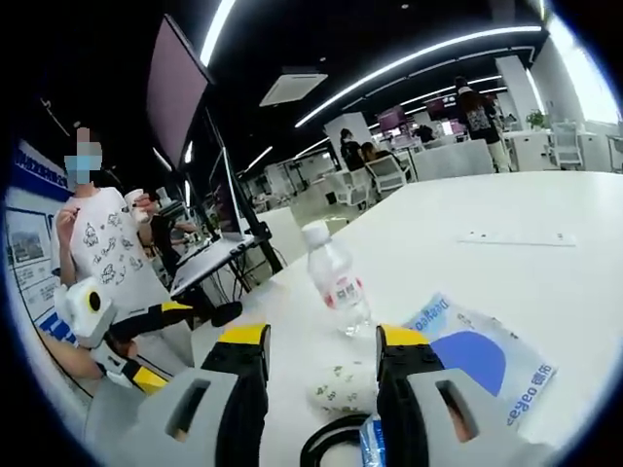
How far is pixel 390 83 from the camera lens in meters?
3.93

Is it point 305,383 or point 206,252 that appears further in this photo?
point 206,252

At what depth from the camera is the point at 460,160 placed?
833 millimetres

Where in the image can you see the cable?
(324, 447)

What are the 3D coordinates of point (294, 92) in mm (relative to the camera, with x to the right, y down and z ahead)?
(-464, -2475, 2871)

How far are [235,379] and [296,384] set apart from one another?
23.8cm

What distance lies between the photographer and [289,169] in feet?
16.76

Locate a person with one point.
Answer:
[102, 258]

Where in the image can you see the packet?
(482, 360)

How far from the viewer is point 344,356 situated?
252 millimetres

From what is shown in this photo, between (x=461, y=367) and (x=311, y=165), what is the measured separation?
18.182 feet

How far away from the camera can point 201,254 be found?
654mm

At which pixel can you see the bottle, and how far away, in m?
[341,282], 0.249 m

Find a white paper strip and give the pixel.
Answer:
[516,237]

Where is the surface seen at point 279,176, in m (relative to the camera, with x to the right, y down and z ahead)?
(-1.082, -1.570, 5.110)

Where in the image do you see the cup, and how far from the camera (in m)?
(343, 387), 0.150 m

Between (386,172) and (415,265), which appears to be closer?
(415,265)

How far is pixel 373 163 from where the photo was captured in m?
2.72

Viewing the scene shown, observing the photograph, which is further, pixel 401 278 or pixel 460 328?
pixel 401 278

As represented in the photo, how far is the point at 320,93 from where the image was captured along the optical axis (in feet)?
12.04

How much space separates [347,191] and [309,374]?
9.733ft

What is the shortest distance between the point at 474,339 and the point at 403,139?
3.64 metres

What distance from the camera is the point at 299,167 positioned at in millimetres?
5205
